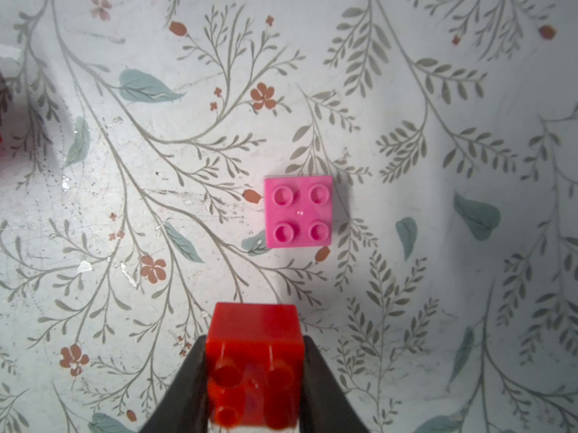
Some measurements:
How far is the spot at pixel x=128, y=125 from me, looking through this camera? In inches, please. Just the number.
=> 4.5
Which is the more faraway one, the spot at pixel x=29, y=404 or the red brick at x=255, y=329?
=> spot at pixel x=29, y=404
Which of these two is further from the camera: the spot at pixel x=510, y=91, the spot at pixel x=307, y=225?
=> spot at pixel x=510, y=91
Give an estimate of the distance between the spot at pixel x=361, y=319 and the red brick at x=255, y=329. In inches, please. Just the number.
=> 3.6
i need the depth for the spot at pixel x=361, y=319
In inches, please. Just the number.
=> 6.0
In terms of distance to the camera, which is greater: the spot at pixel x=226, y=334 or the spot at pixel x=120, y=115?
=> spot at pixel x=120, y=115
